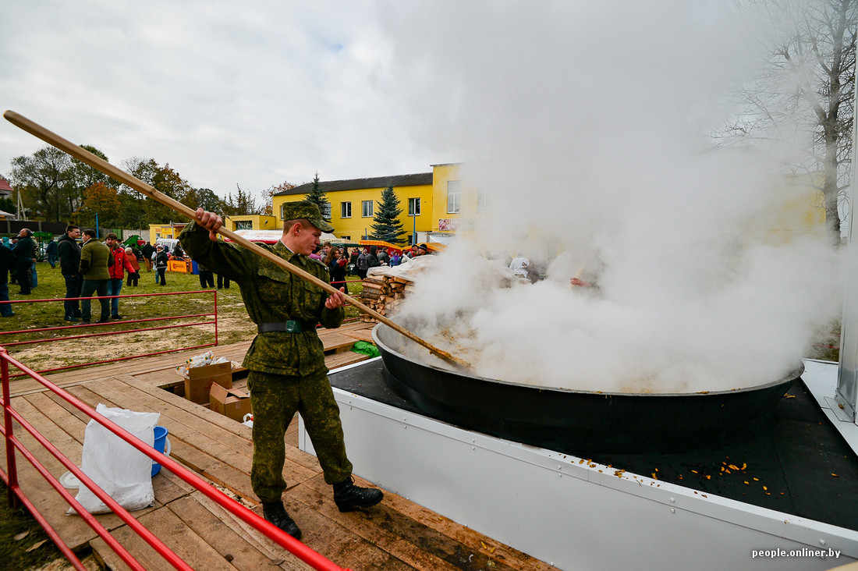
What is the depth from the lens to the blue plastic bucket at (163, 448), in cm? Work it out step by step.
Edges: (159, 425), (156, 474)
True span parallel to the image plane ≈ 36.9 cm
Span in pixels = √((159 - 156)² + (474 - 425)²) = 49 px
Focal length ≈ 390 px
Depth = focal length · true span / span in pixels = 390 · 36.9 / 49 = 293.7 cm
